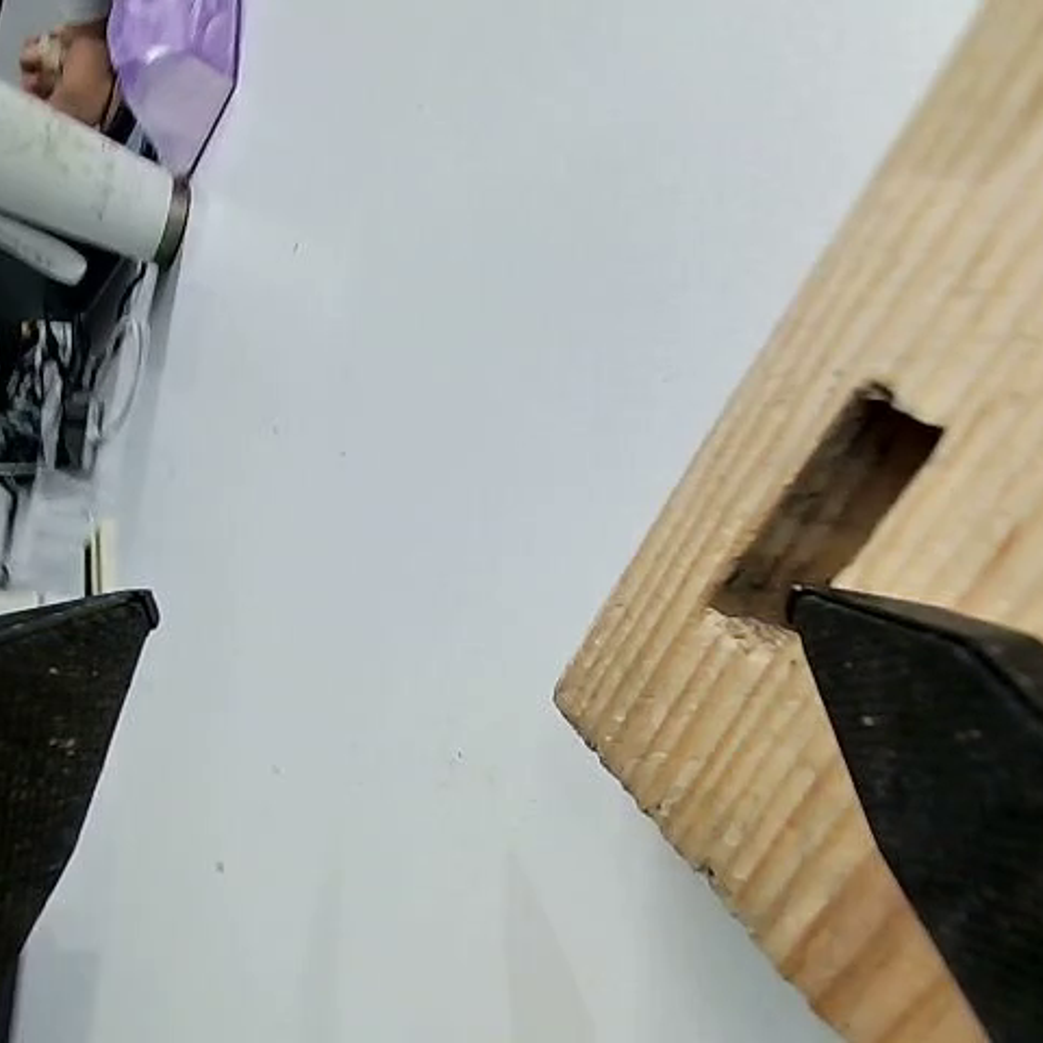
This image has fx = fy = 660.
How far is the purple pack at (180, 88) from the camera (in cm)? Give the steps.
Actual span ≈ 8.1 cm
Endpoints: (120, 88), (233, 88)
Span in pixels = 233 − 120 = 113 px
Distance = focal length × actual span / span in pixels = 660 × 8.1 / 113 = 47.3 cm
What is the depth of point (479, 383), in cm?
21.3
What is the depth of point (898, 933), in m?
0.078
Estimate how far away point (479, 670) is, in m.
0.188
